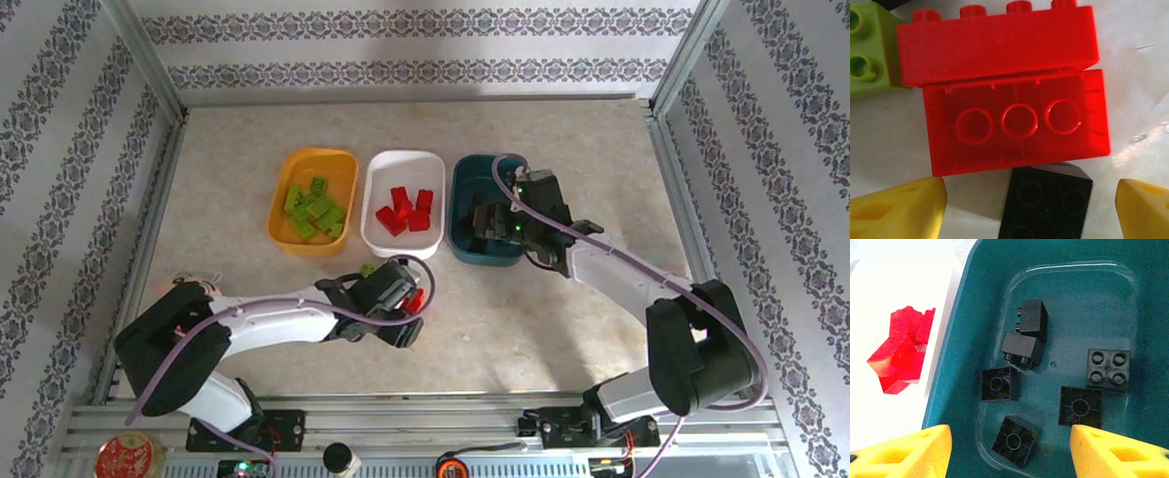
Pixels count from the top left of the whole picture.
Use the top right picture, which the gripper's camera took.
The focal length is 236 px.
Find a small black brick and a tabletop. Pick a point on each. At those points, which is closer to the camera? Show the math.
Small black brick: at (1045, 204), depth ≈ 8.6 cm
Tabletop: at (1165, 48), depth ≈ 10.9 cm
Comparison: 8.6 < 10.9
Closer to the camera: small black brick
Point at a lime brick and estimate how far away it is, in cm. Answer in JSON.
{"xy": [863, 48], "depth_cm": 8.2}
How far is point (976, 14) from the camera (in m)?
0.076
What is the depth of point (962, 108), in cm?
8.3
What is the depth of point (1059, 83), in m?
0.085
